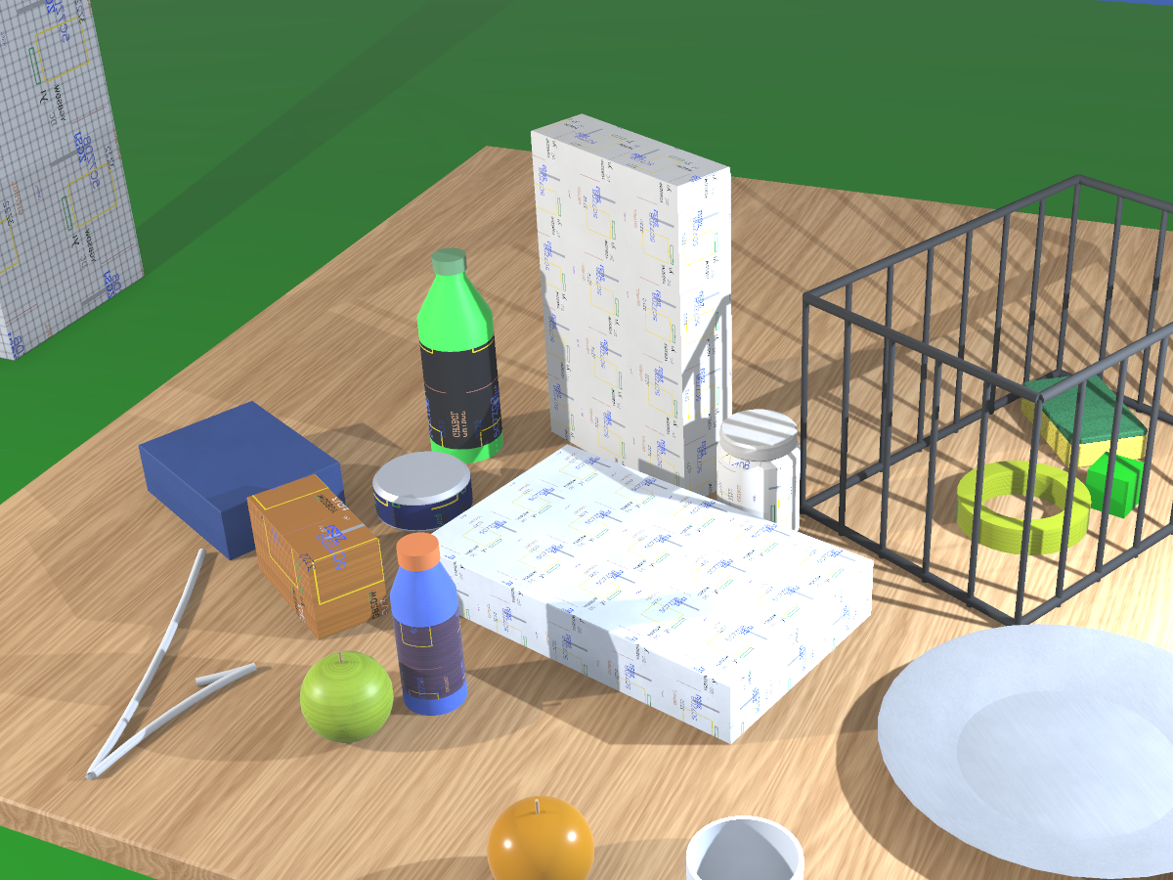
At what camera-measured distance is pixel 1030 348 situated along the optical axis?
1.59m

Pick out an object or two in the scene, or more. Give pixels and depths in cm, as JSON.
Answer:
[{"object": "bottle", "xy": [459, 364], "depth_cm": 150.9}, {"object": "can", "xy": [422, 491], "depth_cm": 145.7}]

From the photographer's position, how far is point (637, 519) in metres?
1.37

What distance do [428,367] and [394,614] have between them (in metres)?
0.36

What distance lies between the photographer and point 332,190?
13.999 feet

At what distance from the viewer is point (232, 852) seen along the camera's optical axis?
1.14 m

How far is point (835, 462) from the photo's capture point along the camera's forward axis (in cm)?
153.2

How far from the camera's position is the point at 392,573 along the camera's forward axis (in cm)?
141.5

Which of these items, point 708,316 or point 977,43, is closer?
point 708,316

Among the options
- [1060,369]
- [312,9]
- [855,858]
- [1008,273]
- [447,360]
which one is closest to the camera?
[855,858]

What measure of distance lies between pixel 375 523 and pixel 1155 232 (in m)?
0.98

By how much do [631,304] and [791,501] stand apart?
21.1 centimetres

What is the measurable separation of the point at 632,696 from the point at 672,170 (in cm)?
41.7

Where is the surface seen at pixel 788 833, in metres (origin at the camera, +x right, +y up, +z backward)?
(0.121, -0.236, -1.023)

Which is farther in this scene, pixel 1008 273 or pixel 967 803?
pixel 1008 273

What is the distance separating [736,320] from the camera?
1784 millimetres

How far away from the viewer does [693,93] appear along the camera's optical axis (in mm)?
4754

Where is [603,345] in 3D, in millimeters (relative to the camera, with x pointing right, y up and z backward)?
(15, 82, -1484)
